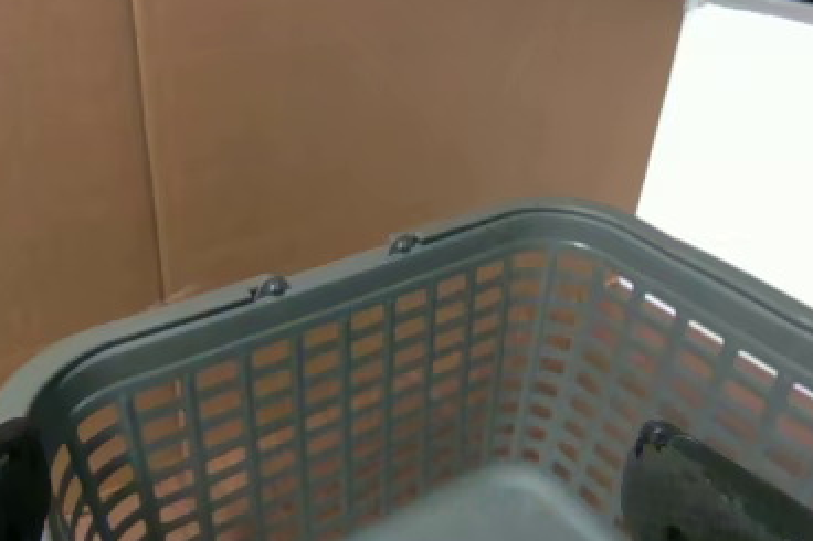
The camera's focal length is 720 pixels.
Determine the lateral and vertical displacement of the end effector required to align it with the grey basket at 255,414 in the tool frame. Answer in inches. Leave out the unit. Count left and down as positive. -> [1.8, 9.0]
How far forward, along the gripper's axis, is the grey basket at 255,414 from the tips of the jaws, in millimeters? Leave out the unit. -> 261
